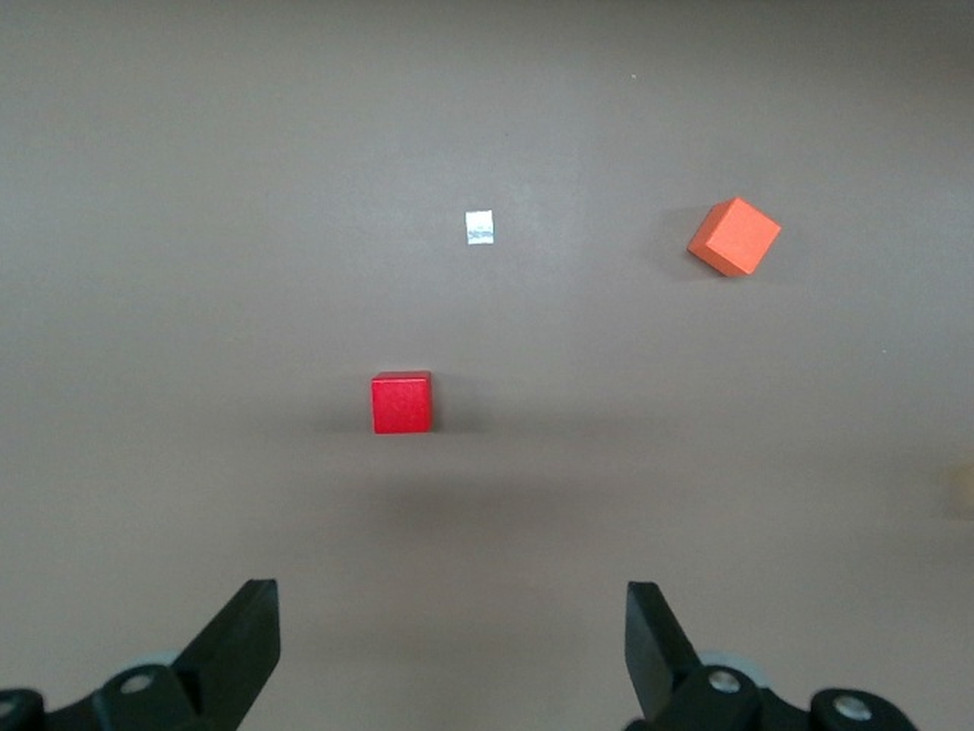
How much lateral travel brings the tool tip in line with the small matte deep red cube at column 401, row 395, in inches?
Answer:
2.8in to the left.
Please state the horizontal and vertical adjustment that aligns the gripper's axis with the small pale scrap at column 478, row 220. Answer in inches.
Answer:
0.1in to the left; 6.6in up.
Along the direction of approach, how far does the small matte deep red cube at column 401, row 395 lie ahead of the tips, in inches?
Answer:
14.0in.
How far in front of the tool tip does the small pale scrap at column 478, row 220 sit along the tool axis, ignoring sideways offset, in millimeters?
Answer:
399mm.
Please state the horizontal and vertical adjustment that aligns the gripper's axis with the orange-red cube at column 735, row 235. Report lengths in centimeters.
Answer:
22.0cm to the right; 15.0cm up.
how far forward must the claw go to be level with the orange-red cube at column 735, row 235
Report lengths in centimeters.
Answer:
35.7cm.
